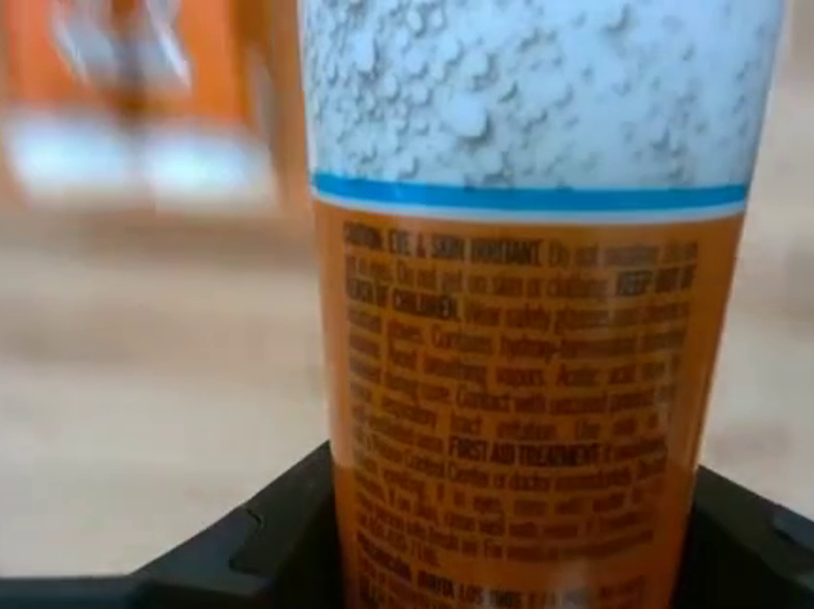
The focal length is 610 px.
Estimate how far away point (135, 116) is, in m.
0.212
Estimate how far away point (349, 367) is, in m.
0.070
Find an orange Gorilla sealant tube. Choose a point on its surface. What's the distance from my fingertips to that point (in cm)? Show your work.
Where the fingertips would meet: pixel (485, 439), depth ≈ 10.9 cm
Orange Gorilla sealant tube: pixel (536, 129), depth ≈ 5.4 cm
Ahead = object depth − fingertip depth = 5.4 − 10.9 = -5.5 cm
Right of the fingertips ≈ -0.1 cm
Down from the fingertips ≈ -3.7 cm
Total distance = √(ahead² + right² + down²) = √((-5.5)² + (-0.1)² + (-3.7)²) = 6.6 cm
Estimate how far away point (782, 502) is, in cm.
28.9
